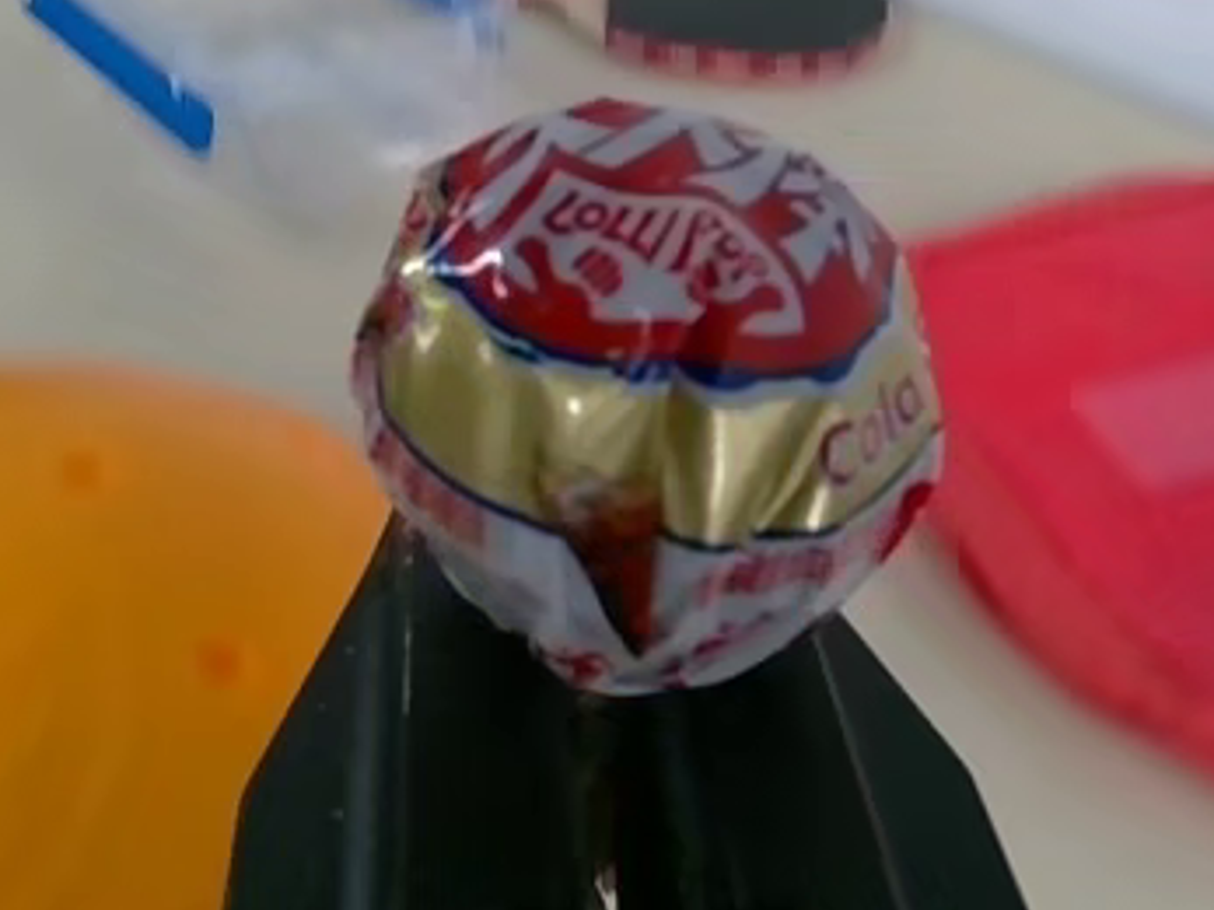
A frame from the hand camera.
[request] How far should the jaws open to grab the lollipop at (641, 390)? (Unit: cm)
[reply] 3 centimeters.
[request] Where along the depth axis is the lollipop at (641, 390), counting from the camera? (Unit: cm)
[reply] 6 centimeters.
